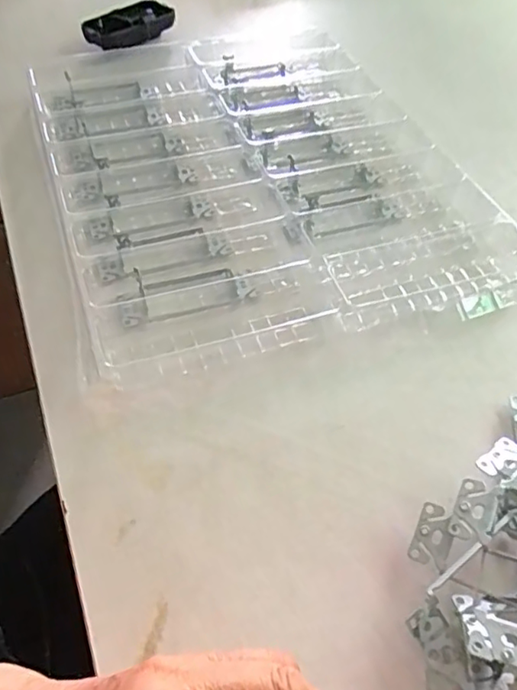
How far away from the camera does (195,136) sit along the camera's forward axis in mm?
544

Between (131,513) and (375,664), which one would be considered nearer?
(375,664)

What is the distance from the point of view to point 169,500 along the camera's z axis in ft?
1.076

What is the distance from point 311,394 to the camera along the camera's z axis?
0.379 metres

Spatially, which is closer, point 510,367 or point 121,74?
point 510,367

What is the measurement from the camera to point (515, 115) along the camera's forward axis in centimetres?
62.4

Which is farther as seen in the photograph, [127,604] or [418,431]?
[418,431]

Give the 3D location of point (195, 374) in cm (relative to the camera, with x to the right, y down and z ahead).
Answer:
(-4.2, 2.0, 38.1)

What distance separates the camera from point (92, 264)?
1.404ft

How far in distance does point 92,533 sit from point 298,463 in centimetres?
12.6

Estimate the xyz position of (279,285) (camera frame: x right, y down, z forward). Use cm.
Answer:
(1.7, -4.6, 43.3)

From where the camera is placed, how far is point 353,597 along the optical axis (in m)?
0.292

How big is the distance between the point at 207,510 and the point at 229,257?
0.213m

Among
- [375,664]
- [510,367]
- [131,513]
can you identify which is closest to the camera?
[375,664]

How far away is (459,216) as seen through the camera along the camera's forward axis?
497 mm

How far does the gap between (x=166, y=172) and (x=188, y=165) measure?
0.020m

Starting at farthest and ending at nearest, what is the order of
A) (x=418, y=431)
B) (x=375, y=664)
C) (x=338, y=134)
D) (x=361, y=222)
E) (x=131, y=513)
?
(x=338, y=134) > (x=361, y=222) > (x=418, y=431) > (x=131, y=513) > (x=375, y=664)

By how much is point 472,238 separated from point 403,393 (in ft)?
0.526

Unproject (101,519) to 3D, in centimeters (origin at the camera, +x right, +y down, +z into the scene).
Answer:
(-9.0, 10.1, 32.1)

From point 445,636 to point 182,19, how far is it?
70.3cm

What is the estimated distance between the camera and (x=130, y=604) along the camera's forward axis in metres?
0.289

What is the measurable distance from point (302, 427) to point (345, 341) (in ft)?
0.261

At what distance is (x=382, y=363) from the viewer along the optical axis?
15.54 inches
